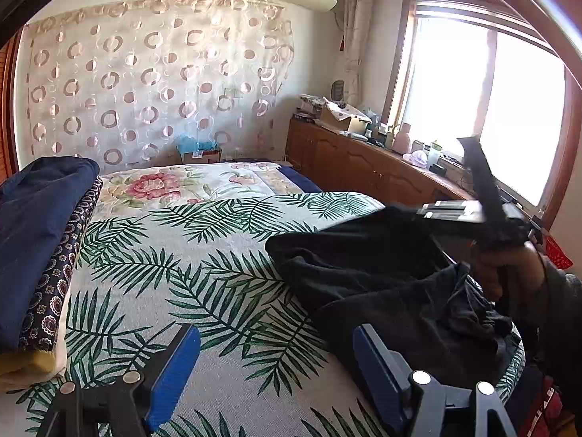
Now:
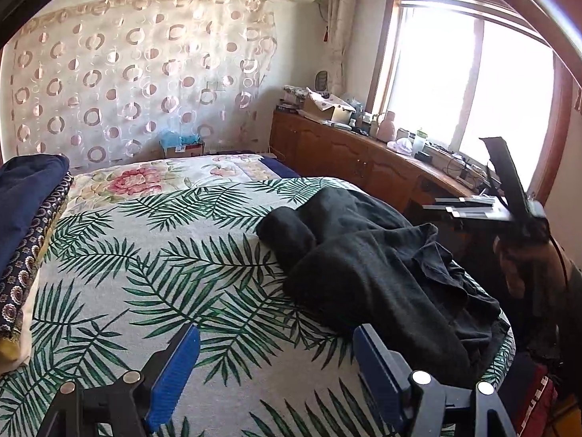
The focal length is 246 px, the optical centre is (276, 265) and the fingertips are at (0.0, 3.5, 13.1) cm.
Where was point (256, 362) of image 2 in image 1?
[305, 373]
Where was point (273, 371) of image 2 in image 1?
[320, 382]
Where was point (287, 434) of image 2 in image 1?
out of view
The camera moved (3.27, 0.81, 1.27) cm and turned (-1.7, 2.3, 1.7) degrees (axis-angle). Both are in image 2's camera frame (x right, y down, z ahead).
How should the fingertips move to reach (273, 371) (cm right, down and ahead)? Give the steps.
Match in image 1: (320, 382)
Lens distortion: too large to triangulate
Depth by eye ≈ 16.8 cm
Right of the camera ≈ -0.2 cm
Down from the camera ≈ 7.8 cm
Offset = (right, down, depth) - fingertips = (-0.2, 7.8, 16.8) - (0.0, 3.5, 13.1) = (-0.2, 4.3, 3.7) cm
Between the fingers? no
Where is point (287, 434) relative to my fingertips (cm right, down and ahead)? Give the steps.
Match in image 1: out of view, so can't triangulate
Depth by eye ≈ 13.3 cm
Right of the camera ≈ 0.7 cm
Down from the camera ≈ 11.0 cm
Offset = (right, down, depth) - fingertips = (0.7, 11.0, 13.3) - (0.0, 3.5, 13.1) = (0.7, 7.5, 0.2) cm
Between the fingers? no
